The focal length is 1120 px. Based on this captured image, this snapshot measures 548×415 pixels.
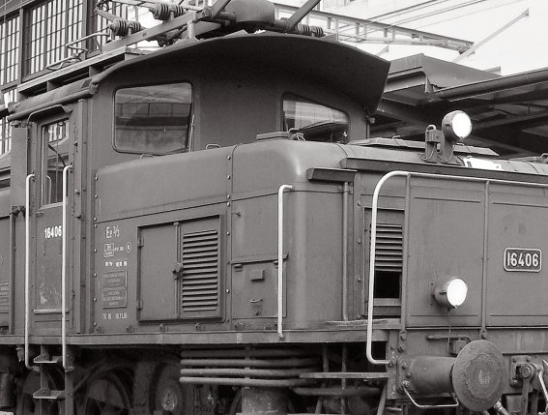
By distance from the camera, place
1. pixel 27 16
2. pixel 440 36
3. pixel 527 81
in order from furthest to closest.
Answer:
pixel 27 16 → pixel 440 36 → pixel 527 81

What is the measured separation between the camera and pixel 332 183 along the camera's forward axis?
26.2 ft

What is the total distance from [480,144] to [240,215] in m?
7.66

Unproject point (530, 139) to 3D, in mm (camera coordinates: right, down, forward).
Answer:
(3564, -941, 15671)

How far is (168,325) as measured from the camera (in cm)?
911

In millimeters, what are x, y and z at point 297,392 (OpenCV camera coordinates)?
(163, 1298, 7881)

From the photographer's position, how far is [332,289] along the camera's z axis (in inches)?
311

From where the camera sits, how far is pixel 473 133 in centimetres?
1519

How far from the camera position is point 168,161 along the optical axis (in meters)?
9.26

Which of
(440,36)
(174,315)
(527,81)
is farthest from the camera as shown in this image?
(440,36)

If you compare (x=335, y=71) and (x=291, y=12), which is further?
(x=291, y=12)

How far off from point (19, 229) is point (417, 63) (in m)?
6.08

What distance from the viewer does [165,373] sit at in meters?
9.83

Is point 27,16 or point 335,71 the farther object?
point 27,16

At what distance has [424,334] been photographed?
7615mm

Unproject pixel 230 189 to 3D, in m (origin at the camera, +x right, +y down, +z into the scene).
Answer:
(-0.33, -0.14, 8.55)

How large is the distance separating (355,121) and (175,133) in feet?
5.78

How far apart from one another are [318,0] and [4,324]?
4584 mm

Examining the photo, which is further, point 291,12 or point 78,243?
point 291,12

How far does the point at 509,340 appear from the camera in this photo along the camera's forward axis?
805cm

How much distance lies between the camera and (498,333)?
8.02m

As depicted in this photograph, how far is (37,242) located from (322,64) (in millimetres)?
3258

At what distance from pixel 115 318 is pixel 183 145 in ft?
5.26
